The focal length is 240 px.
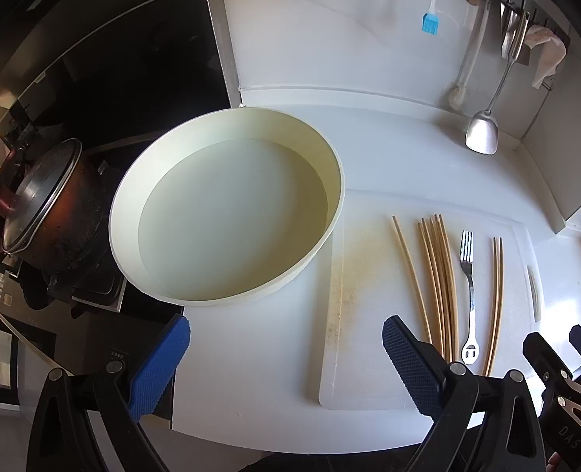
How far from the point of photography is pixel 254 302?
0.869ft

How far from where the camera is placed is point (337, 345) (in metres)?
0.231

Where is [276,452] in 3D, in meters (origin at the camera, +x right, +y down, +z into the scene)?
(-0.013, 0.230, 0.180)

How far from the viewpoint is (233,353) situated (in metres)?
0.237

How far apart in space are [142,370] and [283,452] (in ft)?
0.732

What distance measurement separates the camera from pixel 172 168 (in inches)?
13.53

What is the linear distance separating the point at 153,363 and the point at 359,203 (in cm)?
29.9

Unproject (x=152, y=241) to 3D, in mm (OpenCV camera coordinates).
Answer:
(-181, 5, 281)

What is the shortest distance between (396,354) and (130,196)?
0.348 metres

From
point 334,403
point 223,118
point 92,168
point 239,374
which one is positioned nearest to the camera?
point 334,403

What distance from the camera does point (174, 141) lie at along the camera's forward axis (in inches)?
12.65

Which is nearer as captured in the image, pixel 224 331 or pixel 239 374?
pixel 239 374

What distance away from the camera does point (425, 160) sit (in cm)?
37.1

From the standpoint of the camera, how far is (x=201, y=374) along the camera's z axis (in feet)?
0.737

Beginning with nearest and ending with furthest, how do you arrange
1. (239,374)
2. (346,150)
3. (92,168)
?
(239,374)
(92,168)
(346,150)

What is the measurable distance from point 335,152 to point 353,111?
25.0 cm

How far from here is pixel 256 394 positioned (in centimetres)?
21.4

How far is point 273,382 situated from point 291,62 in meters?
0.518

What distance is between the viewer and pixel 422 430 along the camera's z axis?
176 mm

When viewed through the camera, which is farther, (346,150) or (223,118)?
(346,150)

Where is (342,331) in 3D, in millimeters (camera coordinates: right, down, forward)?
(55, 101, 238)

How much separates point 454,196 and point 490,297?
0.174 meters

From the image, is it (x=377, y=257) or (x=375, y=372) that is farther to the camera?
(x=377, y=257)
